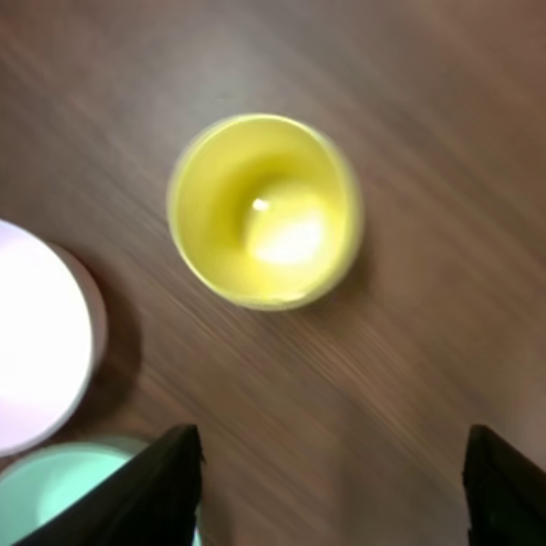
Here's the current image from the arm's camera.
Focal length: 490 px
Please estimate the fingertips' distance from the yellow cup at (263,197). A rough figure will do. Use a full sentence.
Measured at the fingertips, my distance to the yellow cup at (263,197) is 21cm.
